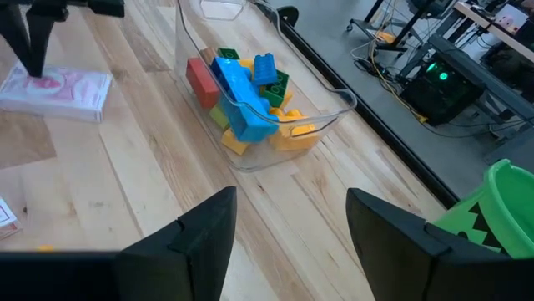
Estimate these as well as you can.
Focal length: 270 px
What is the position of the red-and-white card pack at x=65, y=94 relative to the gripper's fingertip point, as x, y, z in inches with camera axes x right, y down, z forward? (-9.4, -3.3, 7.8)
